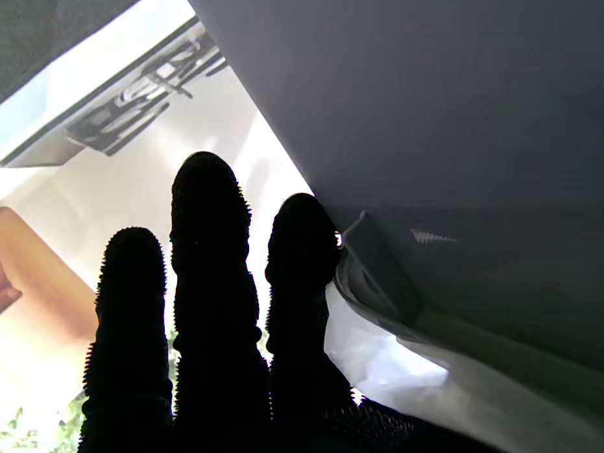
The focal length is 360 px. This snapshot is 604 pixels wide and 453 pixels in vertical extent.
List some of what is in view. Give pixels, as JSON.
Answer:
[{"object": "bag", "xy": [398, 374]}]

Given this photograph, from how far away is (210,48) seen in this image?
276 millimetres

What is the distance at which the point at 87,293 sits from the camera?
266 millimetres

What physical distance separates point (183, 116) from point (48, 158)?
0.098 meters

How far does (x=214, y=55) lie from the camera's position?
0.906 feet

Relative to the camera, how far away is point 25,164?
258mm

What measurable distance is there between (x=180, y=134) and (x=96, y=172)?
2.58 inches

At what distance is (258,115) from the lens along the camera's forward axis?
28.1cm

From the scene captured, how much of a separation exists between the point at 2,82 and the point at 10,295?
150mm

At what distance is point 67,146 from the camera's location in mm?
262

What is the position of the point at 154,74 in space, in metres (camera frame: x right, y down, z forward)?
(-0.109, -0.114, 0.270)

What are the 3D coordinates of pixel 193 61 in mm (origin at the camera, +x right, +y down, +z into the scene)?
(-82, -125, 274)

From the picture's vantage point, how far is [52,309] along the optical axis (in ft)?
0.864

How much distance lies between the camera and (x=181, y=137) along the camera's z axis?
0.898 ft

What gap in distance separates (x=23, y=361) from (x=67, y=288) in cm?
6.0
